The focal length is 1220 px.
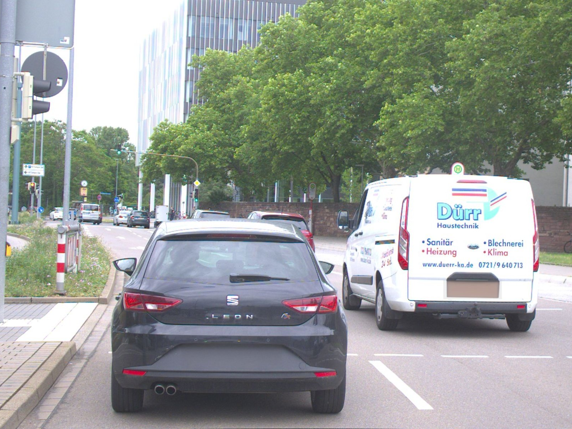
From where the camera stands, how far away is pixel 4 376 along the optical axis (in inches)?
413

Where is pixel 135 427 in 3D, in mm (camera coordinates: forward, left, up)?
(8365, 1026, -1442)

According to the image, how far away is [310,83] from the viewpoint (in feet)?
227

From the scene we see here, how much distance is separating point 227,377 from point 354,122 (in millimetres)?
58318

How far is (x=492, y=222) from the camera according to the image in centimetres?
1439

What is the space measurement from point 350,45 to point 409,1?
30.7 feet

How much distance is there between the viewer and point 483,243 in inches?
565

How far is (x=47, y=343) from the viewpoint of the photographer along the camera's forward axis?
1394 cm

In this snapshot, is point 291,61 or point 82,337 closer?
point 82,337

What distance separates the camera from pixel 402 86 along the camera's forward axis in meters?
63.3

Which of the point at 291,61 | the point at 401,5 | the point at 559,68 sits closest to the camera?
the point at 559,68

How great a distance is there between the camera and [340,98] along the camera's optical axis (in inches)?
2631

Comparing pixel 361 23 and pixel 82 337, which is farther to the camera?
pixel 361 23

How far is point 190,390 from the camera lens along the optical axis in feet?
26.0

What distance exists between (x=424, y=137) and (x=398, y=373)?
1852 inches

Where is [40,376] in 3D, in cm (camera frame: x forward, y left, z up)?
(1053, 211, -138)

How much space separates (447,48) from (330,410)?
180ft

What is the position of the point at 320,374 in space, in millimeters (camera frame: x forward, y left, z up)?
(8079, -229, -1048)

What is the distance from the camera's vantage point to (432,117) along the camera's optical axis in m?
58.9

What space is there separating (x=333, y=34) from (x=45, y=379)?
66.8m

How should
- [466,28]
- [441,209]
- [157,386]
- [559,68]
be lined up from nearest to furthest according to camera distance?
[157,386] → [441,209] → [559,68] → [466,28]

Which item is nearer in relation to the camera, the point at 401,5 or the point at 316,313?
the point at 316,313

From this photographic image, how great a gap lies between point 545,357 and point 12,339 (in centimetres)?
611
